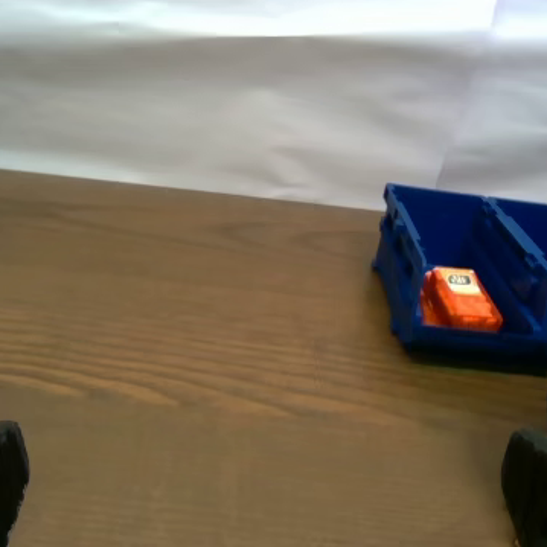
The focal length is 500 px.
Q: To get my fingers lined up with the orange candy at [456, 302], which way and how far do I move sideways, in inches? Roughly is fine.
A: 5in to the right
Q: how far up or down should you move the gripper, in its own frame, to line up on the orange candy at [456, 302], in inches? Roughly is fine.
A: 4in down
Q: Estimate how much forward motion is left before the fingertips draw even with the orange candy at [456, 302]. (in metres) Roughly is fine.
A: About 0.26m
